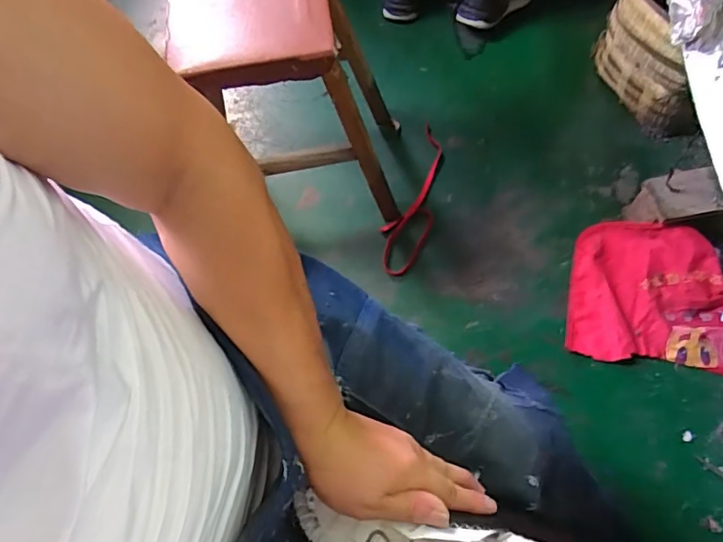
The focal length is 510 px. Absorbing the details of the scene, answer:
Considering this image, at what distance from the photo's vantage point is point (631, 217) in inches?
38.08

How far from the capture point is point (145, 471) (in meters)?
0.261

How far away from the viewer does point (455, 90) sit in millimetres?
1234

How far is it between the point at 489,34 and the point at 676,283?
0.701 metres

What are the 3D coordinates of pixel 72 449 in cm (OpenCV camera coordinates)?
(-13.0, 8.0, 22.7)

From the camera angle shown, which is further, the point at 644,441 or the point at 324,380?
the point at 644,441

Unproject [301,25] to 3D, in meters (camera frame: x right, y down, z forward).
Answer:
(-0.081, -0.330, 0.681)

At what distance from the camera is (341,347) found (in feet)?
1.412

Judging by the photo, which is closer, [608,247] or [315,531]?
[315,531]

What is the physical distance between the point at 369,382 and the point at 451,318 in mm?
583

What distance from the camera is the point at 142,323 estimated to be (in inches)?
11.47

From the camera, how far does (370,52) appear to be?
51.66 inches

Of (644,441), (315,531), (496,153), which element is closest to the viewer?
(315,531)

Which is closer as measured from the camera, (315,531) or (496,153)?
(315,531)

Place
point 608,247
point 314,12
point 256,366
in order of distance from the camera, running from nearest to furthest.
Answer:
point 256,366 → point 314,12 → point 608,247

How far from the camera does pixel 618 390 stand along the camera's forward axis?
2.958 ft

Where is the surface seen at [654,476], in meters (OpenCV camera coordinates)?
(0.490, 0.343, 0.845)

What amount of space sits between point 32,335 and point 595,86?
1.235 m

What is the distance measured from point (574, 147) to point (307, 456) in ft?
3.264

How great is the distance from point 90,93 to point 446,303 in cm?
83.4

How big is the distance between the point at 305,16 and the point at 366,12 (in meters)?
0.744

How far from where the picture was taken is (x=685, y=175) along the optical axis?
93.2 centimetres

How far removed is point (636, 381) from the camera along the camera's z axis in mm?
908
